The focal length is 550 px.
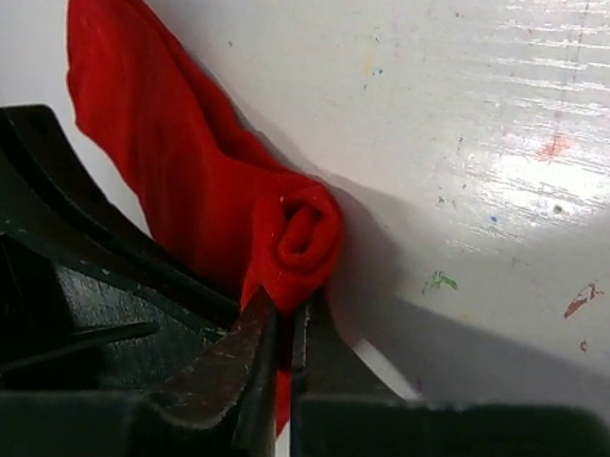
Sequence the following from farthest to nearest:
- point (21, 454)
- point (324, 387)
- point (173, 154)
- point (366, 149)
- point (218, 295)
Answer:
point (173, 154) → point (218, 295) → point (366, 149) → point (324, 387) → point (21, 454)

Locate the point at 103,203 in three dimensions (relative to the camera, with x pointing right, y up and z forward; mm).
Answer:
(-66, 8, 182)

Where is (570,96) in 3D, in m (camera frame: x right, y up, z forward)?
(0.043, 0.021, 0.088)

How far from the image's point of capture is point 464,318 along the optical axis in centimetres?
11.7

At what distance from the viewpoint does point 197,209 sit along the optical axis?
18.1 cm

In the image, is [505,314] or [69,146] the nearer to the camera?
[505,314]

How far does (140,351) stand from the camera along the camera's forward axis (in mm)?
164

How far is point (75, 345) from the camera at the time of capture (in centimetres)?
16.4

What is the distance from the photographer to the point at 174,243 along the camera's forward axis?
20.0 cm

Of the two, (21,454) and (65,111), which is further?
(65,111)

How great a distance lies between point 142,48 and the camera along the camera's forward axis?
197 mm

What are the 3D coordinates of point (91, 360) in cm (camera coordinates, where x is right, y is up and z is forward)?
(-6.6, -4.1, 17.1)

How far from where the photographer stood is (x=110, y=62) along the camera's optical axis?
21.6cm

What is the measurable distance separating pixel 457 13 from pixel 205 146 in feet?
0.30

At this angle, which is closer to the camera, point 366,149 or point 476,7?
point 476,7

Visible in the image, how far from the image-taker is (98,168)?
302 millimetres

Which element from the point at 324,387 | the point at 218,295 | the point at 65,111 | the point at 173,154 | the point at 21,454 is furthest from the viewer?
the point at 65,111

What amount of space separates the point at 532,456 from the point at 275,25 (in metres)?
0.13

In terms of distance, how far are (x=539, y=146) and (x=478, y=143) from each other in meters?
0.01

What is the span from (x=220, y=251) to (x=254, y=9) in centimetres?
7.2

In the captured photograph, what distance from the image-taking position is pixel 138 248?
0.17 meters

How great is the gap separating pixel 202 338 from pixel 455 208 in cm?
8.2

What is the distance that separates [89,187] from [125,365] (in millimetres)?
60
